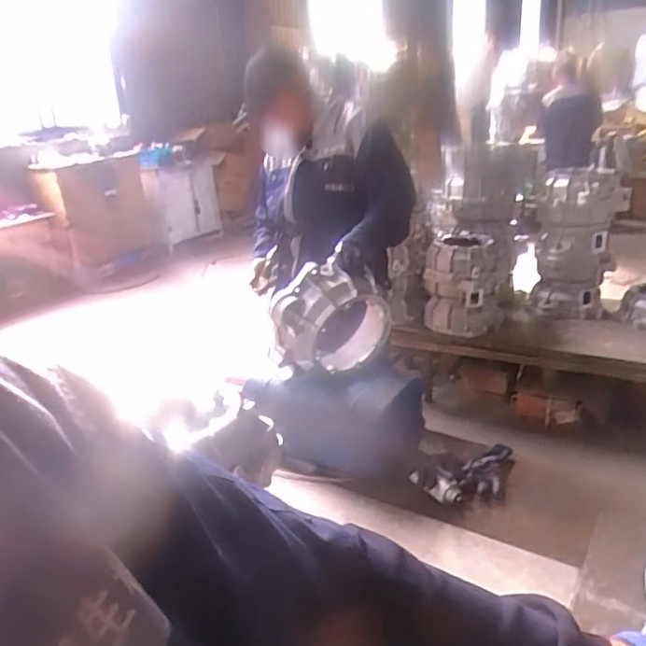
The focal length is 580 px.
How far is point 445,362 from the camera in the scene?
2750mm

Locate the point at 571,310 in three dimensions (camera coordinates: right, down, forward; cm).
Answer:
(106.3, -5.4, 247.5)

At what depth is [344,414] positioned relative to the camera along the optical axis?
160.5 centimetres

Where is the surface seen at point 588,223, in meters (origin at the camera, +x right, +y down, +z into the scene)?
(1.068, -0.400, 2.331)

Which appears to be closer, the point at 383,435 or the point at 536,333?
the point at 383,435

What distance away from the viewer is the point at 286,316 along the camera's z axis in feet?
4.814

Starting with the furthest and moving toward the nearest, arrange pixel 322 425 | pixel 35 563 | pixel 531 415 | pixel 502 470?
pixel 531 415, pixel 322 425, pixel 502 470, pixel 35 563

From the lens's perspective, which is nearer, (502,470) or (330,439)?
(502,470)

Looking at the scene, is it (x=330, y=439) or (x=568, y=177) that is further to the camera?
(x=568, y=177)

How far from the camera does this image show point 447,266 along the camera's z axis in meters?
2.462

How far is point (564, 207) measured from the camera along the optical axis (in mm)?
2381

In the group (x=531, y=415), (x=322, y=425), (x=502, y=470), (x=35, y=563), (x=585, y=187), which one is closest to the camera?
(x=35, y=563)

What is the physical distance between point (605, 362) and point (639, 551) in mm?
1171

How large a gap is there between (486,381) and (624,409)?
57.6 centimetres

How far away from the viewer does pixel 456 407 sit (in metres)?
2.806

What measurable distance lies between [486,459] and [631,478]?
32.06 inches

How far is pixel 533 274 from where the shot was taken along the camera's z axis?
2772 mm

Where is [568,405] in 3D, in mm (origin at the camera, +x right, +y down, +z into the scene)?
(1002, 336, 2359)

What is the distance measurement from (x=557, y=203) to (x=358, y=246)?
127.4 centimetres

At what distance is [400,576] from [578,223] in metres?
2.308

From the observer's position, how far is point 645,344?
2.160 metres

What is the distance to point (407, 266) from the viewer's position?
264.8cm

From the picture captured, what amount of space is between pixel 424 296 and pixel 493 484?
1344 millimetres
